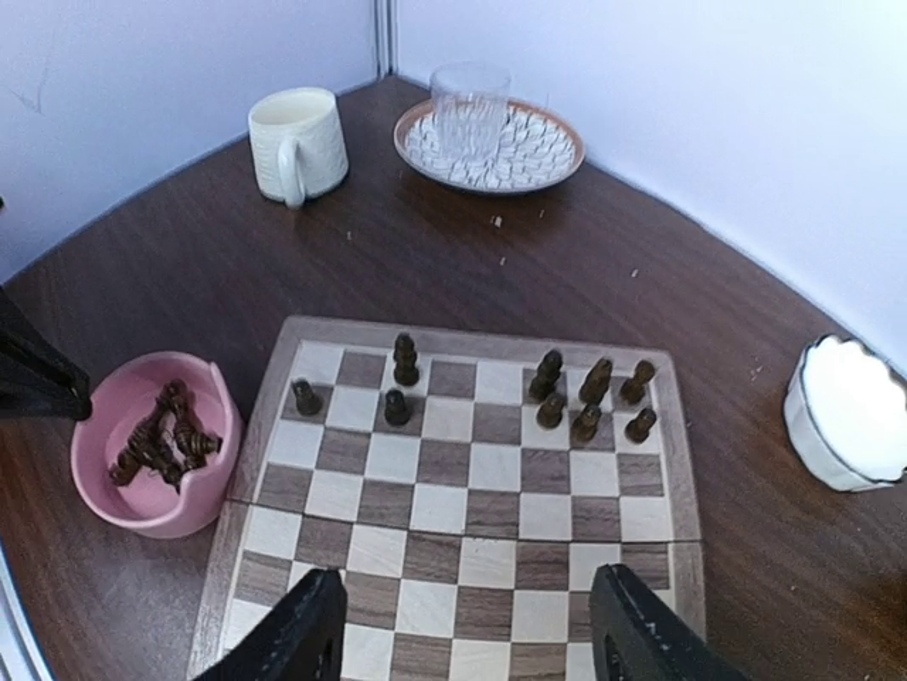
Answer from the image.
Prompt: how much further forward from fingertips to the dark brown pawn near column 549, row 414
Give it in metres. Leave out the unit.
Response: 0.181

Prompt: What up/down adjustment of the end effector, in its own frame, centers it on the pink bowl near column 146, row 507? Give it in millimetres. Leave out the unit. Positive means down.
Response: 120

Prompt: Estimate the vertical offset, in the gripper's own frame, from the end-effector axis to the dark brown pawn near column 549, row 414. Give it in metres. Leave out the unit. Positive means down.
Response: 0.071

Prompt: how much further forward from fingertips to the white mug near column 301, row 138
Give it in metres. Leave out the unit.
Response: 0.390

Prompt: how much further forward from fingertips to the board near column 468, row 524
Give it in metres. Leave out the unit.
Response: 0.130

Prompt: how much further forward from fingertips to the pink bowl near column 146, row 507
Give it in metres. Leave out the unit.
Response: 0.129

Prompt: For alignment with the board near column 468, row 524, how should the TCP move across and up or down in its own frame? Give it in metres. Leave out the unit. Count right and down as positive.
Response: 0.002, 0.112

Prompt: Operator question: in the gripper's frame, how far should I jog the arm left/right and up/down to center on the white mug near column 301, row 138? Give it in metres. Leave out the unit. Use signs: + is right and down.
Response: -0.154, -0.094

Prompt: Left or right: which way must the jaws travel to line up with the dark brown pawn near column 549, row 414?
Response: right

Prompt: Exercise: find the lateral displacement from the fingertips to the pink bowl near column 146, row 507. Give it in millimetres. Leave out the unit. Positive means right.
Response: -210

